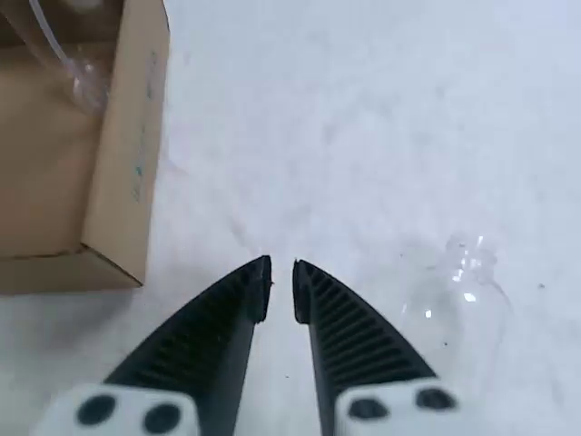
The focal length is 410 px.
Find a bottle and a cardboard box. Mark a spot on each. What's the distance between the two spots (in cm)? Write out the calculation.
Bottle: pixel (457, 311), depth ≈ 19.1 cm
Cardboard box: pixel (77, 173), depth ≈ 22.3 cm
Offset across the image ≈ 20.2 cm
Depth offset = 22.3 - 19.1 = 3.2 cm
Distance = √(offset across the image² + depth offset²) = √(20.2² + 3.2²) = 20.5 cm
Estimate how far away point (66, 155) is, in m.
0.227
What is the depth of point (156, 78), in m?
0.230
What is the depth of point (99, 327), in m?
0.189
